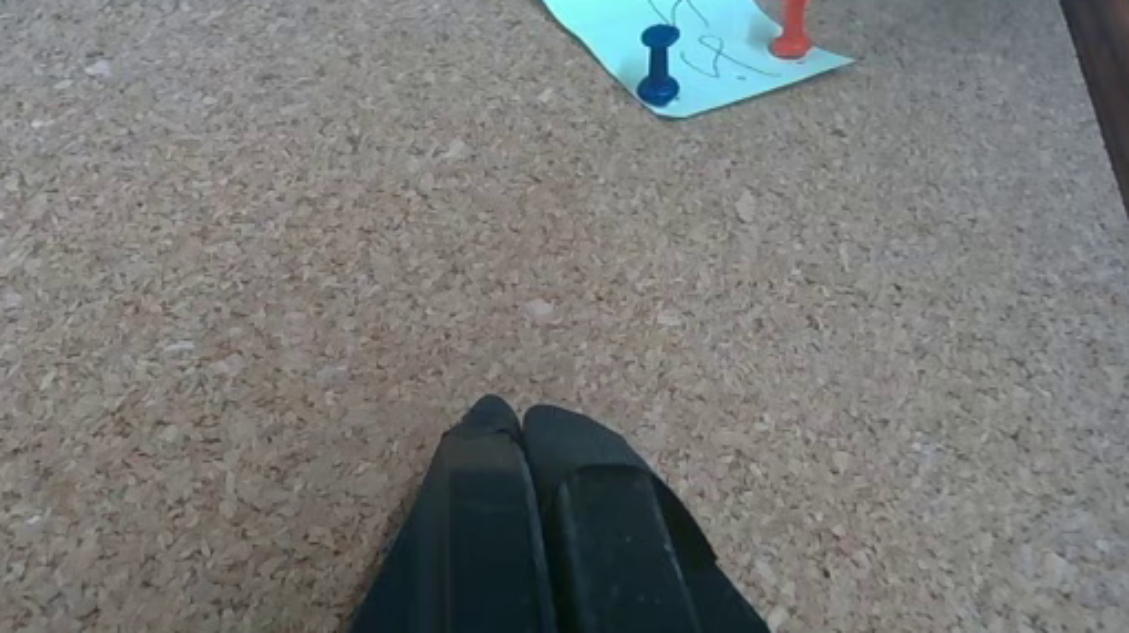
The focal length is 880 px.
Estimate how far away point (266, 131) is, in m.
0.14
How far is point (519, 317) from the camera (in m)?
0.12
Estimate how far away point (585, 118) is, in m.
0.15
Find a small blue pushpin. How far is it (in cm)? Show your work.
Location: (658, 89)
Endpoints: (658, 25), (658, 107)
Apparent span = 107 - 25 = 82 px
True span ~ 1.4 cm
Distance = focal length * true span / apparent span = 880 * 1.4 / 82 = 15.0 cm
